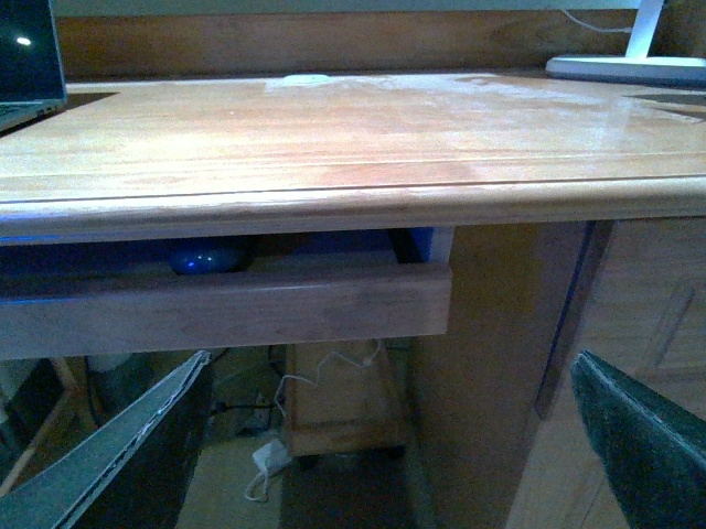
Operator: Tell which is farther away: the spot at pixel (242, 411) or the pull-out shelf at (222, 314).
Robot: The spot at pixel (242, 411)
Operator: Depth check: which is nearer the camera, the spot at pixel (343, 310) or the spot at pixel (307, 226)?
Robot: The spot at pixel (307, 226)
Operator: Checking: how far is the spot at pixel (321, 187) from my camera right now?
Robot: 24.7 centimeters
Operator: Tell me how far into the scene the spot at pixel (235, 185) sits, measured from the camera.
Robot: 25.1 centimeters
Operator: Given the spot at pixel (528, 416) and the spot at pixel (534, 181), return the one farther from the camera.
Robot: The spot at pixel (528, 416)
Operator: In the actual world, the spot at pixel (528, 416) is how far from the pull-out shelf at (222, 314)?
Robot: 30.8 centimeters
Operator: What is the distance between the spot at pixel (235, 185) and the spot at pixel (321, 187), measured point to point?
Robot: 5.0 centimeters
